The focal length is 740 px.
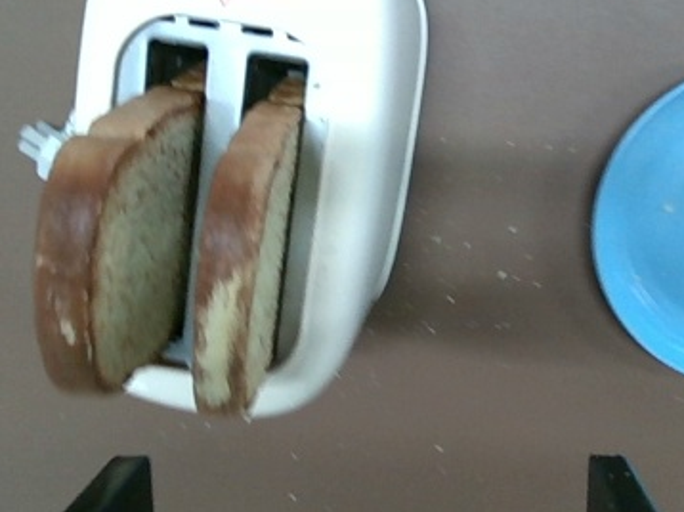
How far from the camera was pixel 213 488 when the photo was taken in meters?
0.540

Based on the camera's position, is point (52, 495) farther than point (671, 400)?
Yes

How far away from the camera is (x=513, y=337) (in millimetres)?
473

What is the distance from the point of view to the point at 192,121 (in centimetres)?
30.5

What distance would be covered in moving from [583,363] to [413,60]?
0.228m

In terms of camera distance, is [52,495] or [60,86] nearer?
[60,86]

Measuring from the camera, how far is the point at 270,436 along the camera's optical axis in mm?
522

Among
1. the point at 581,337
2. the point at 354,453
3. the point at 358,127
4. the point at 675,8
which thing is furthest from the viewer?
the point at 354,453

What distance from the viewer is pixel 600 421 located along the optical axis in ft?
1.569

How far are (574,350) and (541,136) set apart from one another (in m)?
0.140

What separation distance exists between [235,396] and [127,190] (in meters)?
0.079

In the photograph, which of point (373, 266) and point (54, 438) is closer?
point (373, 266)

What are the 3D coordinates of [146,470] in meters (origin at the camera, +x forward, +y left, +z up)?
(0.162, 0.040, -0.044)

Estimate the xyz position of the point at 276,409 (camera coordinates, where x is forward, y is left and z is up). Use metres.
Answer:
(0.336, 0.028, -0.067)

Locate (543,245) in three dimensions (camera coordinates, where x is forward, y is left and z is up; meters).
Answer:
(0.453, -0.126, 0.007)

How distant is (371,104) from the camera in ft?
0.966

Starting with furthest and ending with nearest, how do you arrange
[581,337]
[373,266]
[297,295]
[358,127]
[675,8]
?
[581,337] > [675,8] > [373,266] > [297,295] > [358,127]

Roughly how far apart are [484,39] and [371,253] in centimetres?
17.3

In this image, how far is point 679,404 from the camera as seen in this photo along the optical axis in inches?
18.35

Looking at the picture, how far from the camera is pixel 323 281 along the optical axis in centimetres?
31.2

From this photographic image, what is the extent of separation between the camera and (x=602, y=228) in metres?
0.423

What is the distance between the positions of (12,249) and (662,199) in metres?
0.419

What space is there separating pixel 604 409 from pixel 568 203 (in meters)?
0.140
